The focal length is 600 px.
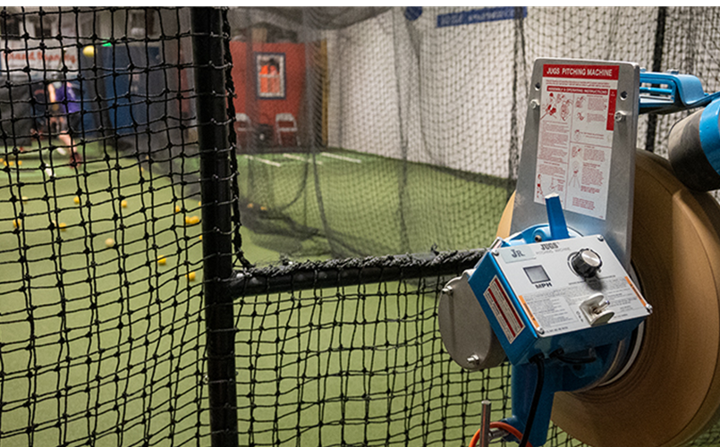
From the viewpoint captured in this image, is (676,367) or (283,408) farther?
(283,408)

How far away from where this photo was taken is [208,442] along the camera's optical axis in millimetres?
2240

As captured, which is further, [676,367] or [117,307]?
[117,307]

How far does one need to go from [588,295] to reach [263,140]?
174 inches

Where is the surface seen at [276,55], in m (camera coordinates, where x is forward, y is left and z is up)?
(5.59, 0.77, 1.56)

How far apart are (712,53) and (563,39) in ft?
6.18

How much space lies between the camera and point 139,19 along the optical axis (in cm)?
898

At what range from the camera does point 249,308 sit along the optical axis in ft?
11.4

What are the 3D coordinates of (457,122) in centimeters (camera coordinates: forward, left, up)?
(702, -114, 117)

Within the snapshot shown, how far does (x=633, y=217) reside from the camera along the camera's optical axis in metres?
1.01

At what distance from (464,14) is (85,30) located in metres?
5.49

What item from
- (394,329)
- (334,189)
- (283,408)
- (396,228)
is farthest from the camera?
(334,189)

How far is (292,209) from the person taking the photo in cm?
543

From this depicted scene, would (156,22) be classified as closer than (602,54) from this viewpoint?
No

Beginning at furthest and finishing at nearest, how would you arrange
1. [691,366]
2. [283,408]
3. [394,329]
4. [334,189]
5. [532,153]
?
[334,189] → [394,329] → [283,408] → [532,153] → [691,366]

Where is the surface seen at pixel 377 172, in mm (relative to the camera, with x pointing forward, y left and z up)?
(6949, -206, 594)

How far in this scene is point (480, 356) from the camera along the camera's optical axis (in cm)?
98

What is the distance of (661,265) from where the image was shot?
974 mm

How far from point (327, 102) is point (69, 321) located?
3549mm

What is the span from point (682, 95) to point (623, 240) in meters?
0.25

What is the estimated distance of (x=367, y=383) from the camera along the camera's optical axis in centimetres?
279

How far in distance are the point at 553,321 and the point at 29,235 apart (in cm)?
524

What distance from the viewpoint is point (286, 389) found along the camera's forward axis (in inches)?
105
